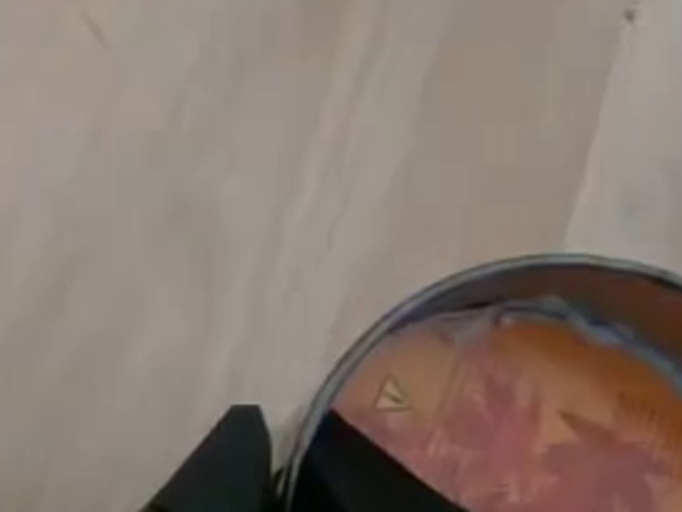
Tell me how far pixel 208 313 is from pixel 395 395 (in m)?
0.070

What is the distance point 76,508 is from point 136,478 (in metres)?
0.014

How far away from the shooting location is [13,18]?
0.641ft

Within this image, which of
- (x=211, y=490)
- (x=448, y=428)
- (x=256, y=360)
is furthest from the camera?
(x=256, y=360)

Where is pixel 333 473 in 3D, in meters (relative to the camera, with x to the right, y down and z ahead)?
(-0.001, 0.022, 0.083)

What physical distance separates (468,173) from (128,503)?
0.118 m

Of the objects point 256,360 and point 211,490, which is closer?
point 211,490

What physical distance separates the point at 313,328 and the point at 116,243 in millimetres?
50

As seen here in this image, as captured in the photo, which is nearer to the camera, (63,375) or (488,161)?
(63,375)

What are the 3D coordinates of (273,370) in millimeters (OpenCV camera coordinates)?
(-16, 26, 183)

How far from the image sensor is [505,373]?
0.435 ft

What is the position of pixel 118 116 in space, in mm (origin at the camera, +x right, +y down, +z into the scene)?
(-55, -34, 194)

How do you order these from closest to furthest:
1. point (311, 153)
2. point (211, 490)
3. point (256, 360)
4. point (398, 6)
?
point (211, 490)
point (256, 360)
point (311, 153)
point (398, 6)

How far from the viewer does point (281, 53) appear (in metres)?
0.214

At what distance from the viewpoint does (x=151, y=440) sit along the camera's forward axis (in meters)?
0.169

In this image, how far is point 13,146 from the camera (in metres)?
0.184

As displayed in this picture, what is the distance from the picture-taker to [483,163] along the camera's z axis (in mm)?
220

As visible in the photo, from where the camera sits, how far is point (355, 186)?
207 millimetres

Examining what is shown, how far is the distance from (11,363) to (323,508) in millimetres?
108

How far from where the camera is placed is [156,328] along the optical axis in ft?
0.585

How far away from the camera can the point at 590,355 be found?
138 mm

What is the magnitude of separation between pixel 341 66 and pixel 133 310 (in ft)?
0.284

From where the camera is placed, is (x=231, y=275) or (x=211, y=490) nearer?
(x=211, y=490)
